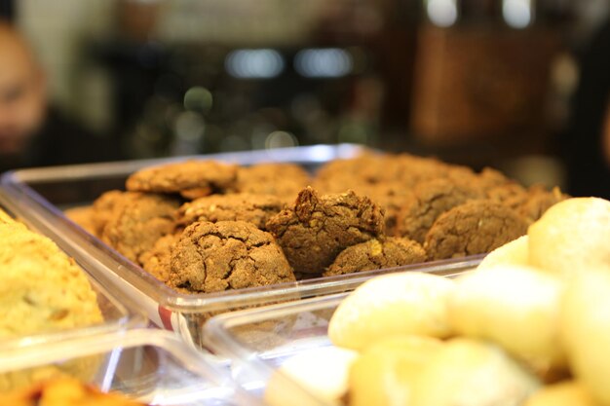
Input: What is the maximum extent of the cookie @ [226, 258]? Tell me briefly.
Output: The physical length of the cookie @ [226, 258] comes to roughly 7.0 centimetres.
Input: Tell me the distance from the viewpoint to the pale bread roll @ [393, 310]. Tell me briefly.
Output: The pale bread roll @ [393, 310] lies at roughly 63.6 centimetres from the camera.
